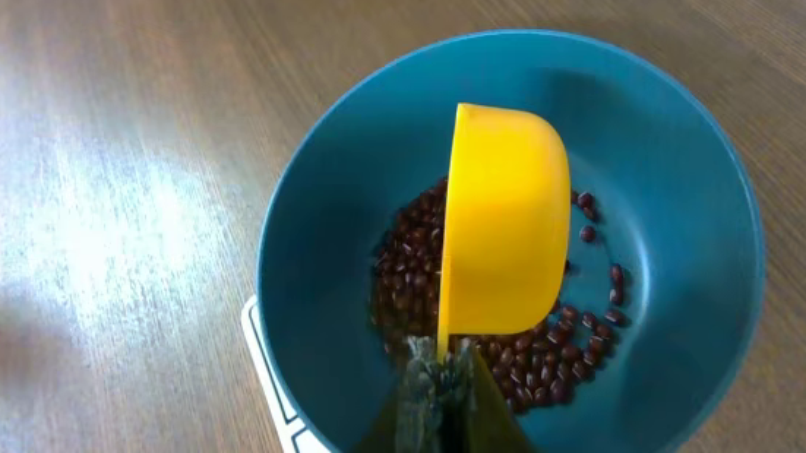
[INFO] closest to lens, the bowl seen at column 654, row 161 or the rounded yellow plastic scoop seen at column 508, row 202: the rounded yellow plastic scoop
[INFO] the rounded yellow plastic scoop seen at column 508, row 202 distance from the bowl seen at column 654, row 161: 107 mm
